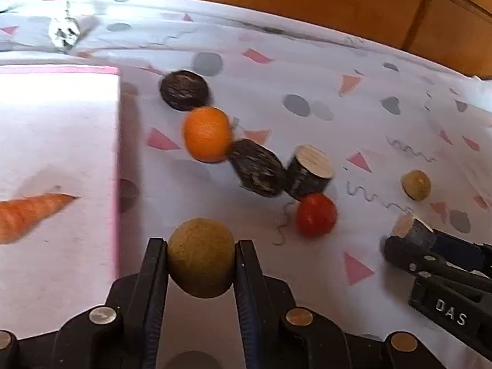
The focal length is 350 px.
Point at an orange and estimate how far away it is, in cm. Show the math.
Pixel: (206, 128)
Opposite edges: (207, 106), (207, 162)
Span in pixels = 162 - 106 = 56 px
Physical span: about 3.9 cm
Depth = focal length * physical span / span in pixels = 350 * 3.9 / 56 = 24.4 cm
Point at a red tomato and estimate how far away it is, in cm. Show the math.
Pixel: (316, 216)
Opposite edges: (316, 193), (316, 237)
Span in pixels = 237 - 193 = 44 px
Physical span: about 2.9 cm
Depth = focal length * physical span / span in pixels = 350 * 2.9 / 44 = 23.1 cm
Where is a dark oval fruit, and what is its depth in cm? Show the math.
Pixel: (183, 90)
Opposite edges: (161, 96), (206, 83)
Span in pixels = sqrt((206 - 161)^2 + (96 - 83)^2) = 47 px
Physical span: about 4.1 cm
Depth = focal length * physical span / span in pixels = 350 * 4.1 / 47 = 30.5 cm
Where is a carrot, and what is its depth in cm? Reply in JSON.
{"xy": [7, 221], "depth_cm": 16.2}
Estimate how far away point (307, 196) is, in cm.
22.5
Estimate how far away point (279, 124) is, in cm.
31.4
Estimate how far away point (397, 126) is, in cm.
36.0
